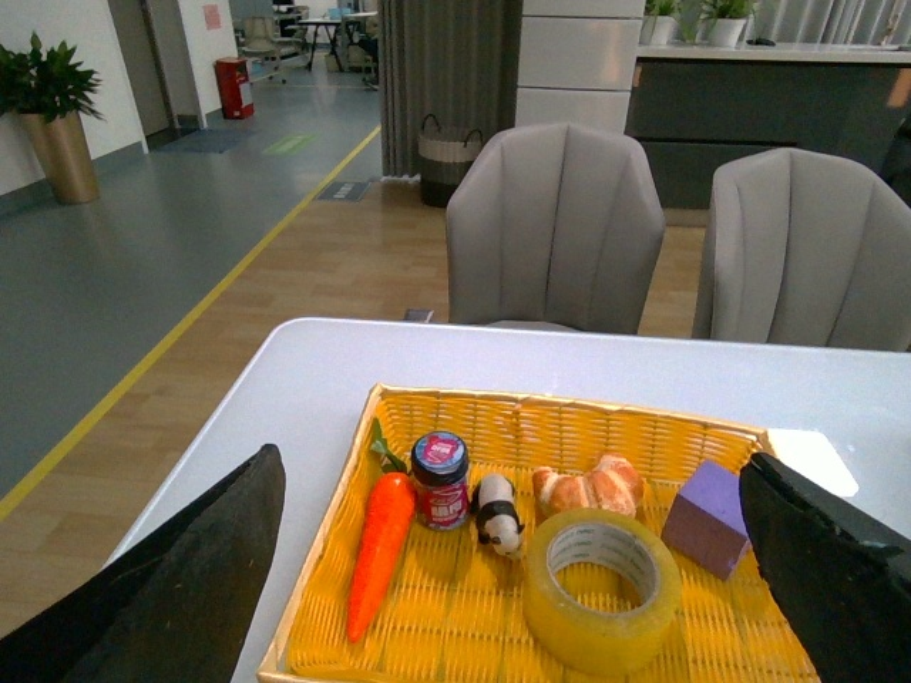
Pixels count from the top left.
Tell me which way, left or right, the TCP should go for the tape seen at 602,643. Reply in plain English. The tape seen at 602,643 lies to the gripper's right.
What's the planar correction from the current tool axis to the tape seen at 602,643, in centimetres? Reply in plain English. In the gripper frame, pointing the fingers straight at the tape seen at 602,643 calls for a shift of 8.9 centimetres right and 28.2 centimetres down.
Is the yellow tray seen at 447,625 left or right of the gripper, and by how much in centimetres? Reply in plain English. Taken left-right from the claw, the yellow tray is located 1.3 centimetres left.
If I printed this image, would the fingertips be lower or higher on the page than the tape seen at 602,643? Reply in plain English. In the image, the fingertips appear higher than the tape seen at 602,643.
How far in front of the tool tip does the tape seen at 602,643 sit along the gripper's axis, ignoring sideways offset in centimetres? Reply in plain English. In the pointing direction, the distance still to close between the jaws and the tape seen at 602,643 is 14.6 centimetres.
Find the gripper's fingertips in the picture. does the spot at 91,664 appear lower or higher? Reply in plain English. The spot at 91,664 is lower in the picture.
